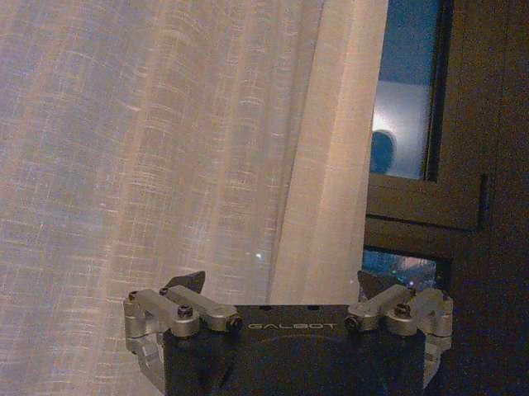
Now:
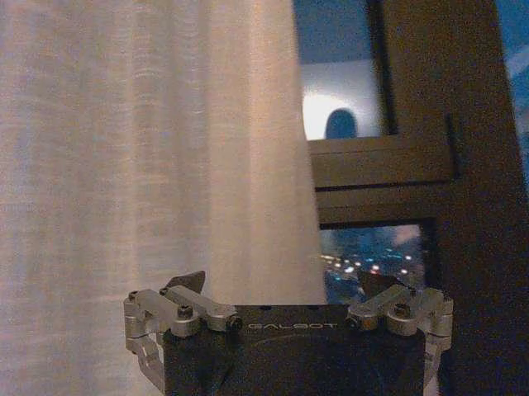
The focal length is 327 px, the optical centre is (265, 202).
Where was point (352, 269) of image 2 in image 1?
hidden
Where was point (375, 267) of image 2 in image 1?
hidden
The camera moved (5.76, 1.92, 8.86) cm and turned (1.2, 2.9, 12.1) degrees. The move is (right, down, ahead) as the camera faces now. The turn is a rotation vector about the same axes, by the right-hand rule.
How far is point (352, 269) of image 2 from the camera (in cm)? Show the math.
Same point in image 1: hidden, so can't triangulate
Estimated depth ≈ 48.6 cm
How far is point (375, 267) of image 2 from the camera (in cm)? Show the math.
Same point in image 1: hidden, so can't triangulate
Estimated depth ≈ 48.2 cm
